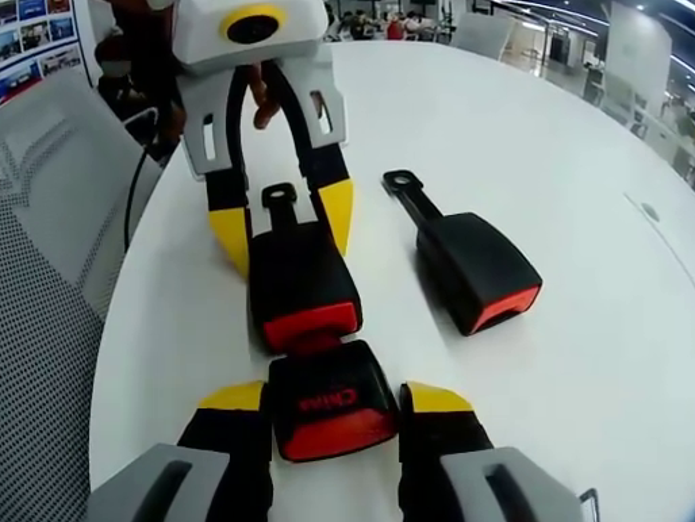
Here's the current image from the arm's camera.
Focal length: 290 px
How far is the spot at pixel (313,306) from where the picture was taken in inches?
Answer: Approx. 5 inches.
Out of the spot at pixel (211,99) and the spot at pixel (523,441), which one is the farther away?
Answer: The spot at pixel (211,99).
Say how far the spot at pixel (440,371) is from the spot at pixel (358,382). Answer in inches.
Answer: Approx. 2 inches.
How far back is the spot at pixel (479,62) relative to the spot at pixel (358,382), as seen by the camera in inches?
Answer: Approx. 30 inches.
What depth would a depth sensor at the camera report for the spot at pixel (440,371) in inches?
Answer: Approx. 5 inches.
Estimate how far the spot at pixel (211,99) lies from the spot at pixel (313,306) in the physical scene. Answer in inches.
Answer: Approx. 5 inches.
